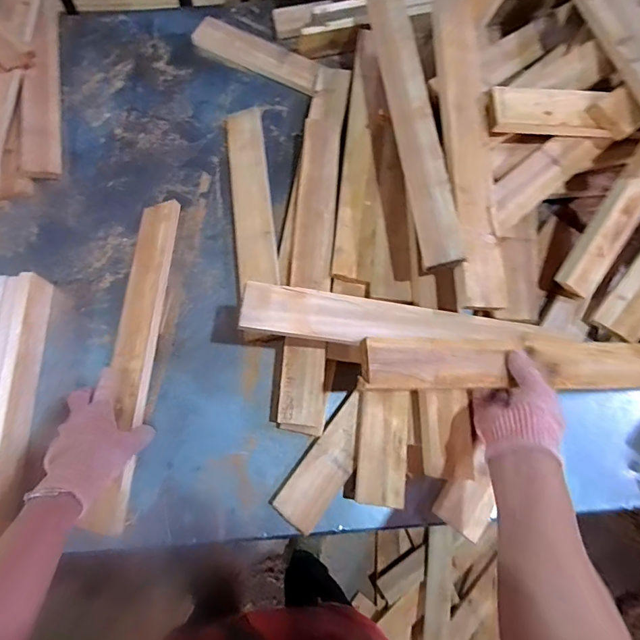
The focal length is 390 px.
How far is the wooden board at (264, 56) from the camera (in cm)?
76.0
